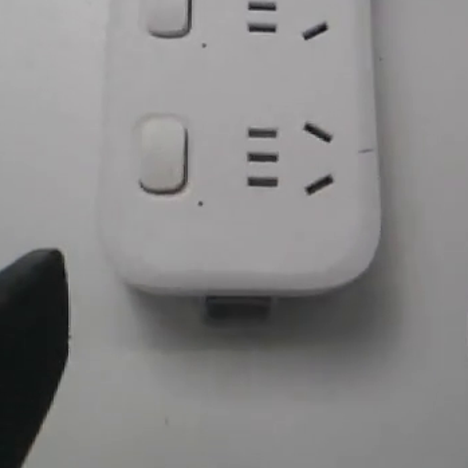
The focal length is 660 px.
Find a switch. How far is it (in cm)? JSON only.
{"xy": [164, 154], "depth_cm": 16.8}
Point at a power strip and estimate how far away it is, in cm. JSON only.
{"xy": [246, 124], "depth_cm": 17.2}
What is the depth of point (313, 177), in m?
0.168
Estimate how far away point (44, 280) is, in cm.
10.8
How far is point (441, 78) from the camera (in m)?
0.209
